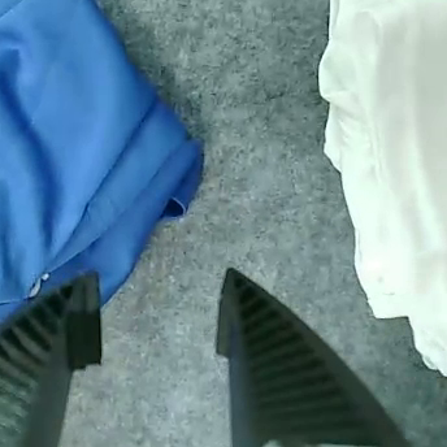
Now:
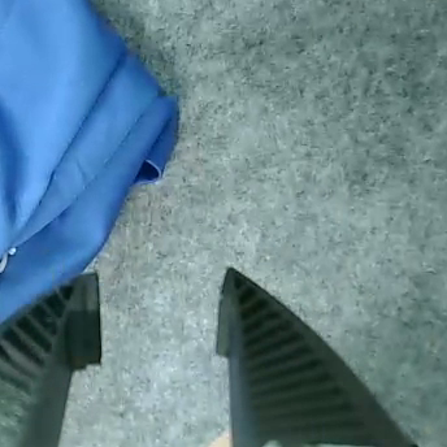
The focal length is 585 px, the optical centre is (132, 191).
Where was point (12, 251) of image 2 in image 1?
[45, 276]
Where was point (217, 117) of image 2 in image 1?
[239, 161]
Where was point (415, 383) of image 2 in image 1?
[425, 424]
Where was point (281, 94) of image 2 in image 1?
[299, 141]
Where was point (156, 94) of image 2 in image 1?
[183, 137]
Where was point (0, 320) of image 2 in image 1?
hidden
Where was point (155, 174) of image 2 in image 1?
[180, 211]
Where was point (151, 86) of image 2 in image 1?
[179, 130]
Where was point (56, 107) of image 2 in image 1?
[92, 145]
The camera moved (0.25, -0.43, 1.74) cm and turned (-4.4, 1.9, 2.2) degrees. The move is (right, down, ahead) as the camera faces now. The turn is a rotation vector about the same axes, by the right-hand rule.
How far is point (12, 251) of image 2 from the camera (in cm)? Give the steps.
Same point in image 1: (45, 276)
Lens distortion: small
Corrected for the turn = (45, 276) rotated by (4.4, -1.9, -2.2) degrees = (28, 235)
Parallax in x = 28 - 12 = 16 px
Pixels from centre = 28 - 132 = -104 px
Depth = (focal length × move right - pixels from centre × move ahead) / parallax = (585 × 0.25 - (-104) × 1.74) / 16 = (146.25 - (-180.96)) / 16 = 327.21 / 16 = 20.5 cm
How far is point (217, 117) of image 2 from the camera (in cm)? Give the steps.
Same point in image 1: (239, 161)
Lens distortion: small
Corrected for the turn = (239, 161) rotated by (4.4, -1.9, -2.2) degrees = (218, 112)
Parallax in y = 112 - 117 = -5 px, too small to triangulate
Depth ≈ 22.8 cm
